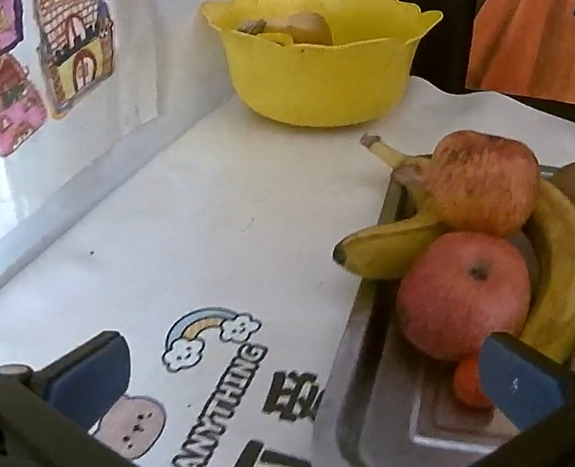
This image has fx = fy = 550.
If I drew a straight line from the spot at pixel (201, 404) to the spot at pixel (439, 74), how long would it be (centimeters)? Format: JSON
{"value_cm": 71.5}
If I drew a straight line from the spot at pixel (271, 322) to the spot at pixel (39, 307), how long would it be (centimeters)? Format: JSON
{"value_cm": 14.3}
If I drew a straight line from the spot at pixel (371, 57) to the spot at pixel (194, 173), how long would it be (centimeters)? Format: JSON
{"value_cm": 17.2}
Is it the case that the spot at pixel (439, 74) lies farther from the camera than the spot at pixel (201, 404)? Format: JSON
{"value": true}
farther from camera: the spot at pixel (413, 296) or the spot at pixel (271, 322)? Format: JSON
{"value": "spot at pixel (271, 322)"}
